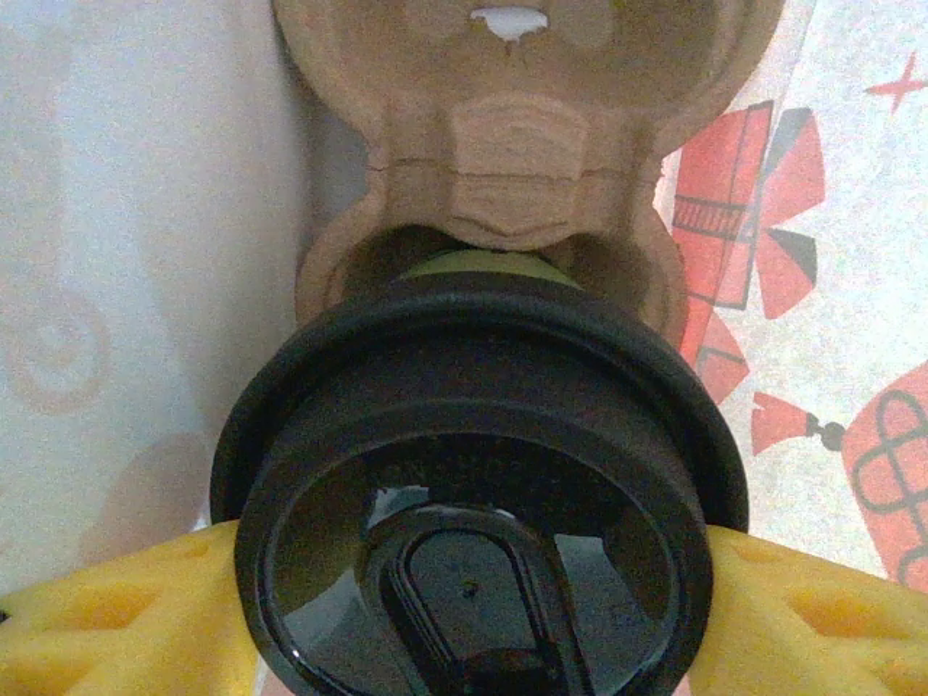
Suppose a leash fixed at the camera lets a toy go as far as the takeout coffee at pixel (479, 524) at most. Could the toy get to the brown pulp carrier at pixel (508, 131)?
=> no
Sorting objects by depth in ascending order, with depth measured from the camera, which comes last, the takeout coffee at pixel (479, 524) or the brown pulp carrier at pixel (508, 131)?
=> the brown pulp carrier
